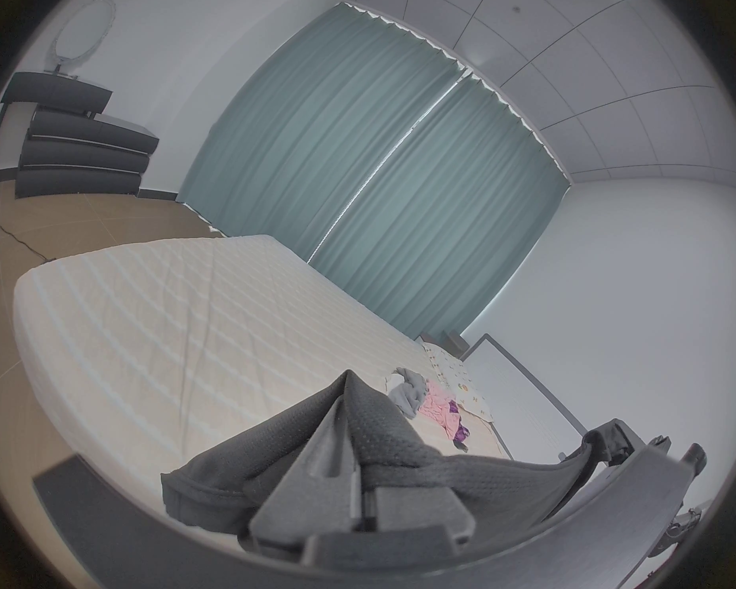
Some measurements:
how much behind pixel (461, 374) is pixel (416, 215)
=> 1.0 ft
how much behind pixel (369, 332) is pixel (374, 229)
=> 1.8 ft
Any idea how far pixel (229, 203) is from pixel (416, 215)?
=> 5.8 ft
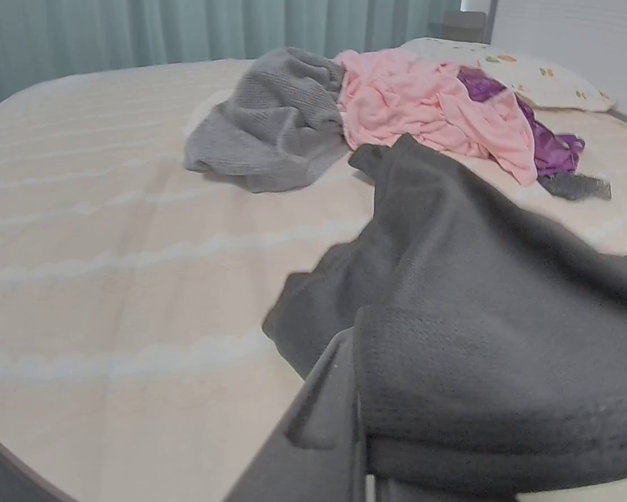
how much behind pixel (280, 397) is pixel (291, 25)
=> 3.2 ft
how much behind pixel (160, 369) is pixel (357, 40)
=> 3.4 ft
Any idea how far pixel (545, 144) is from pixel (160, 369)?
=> 1.5 ft
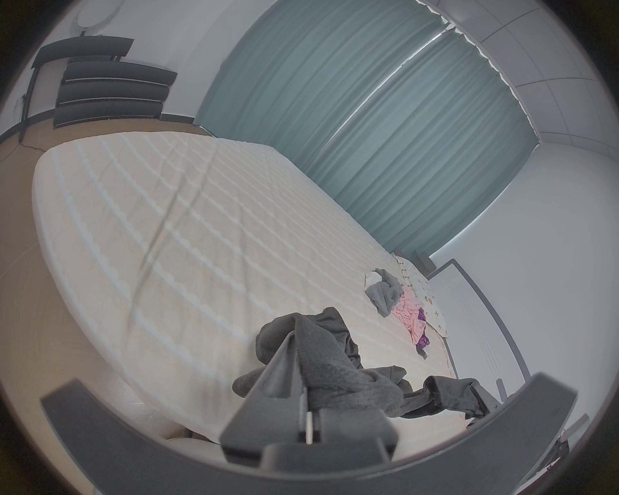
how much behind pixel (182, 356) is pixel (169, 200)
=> 0.4 ft
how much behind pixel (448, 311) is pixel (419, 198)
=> 1.4 ft
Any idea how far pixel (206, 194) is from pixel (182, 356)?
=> 1.3 ft
